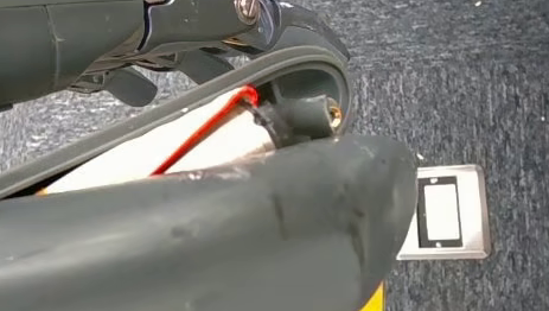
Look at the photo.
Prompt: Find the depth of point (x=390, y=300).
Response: 63.8 cm

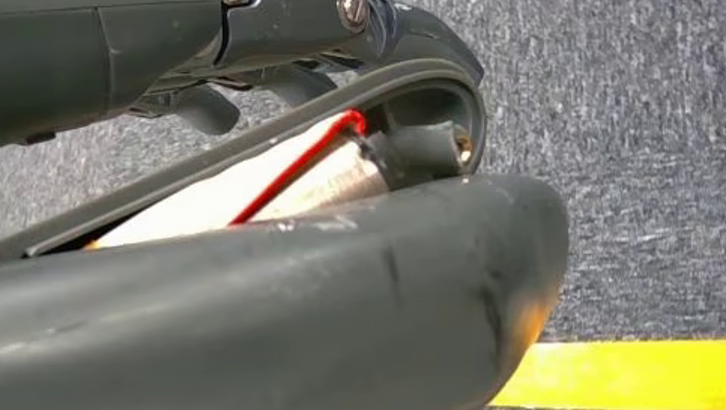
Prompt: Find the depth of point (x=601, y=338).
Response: 55.8 cm

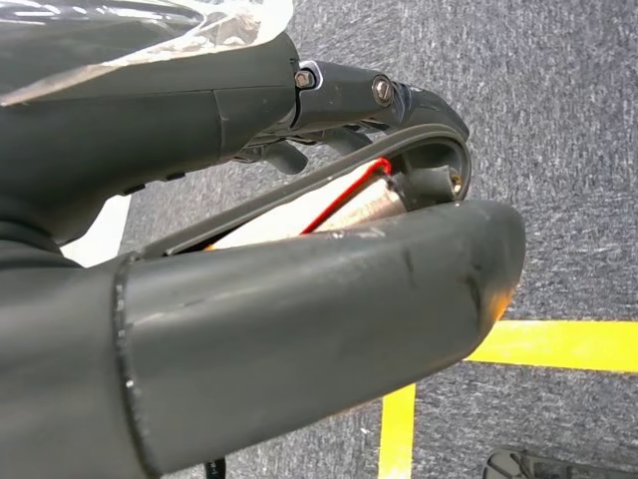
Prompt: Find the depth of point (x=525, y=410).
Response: 50.7 cm

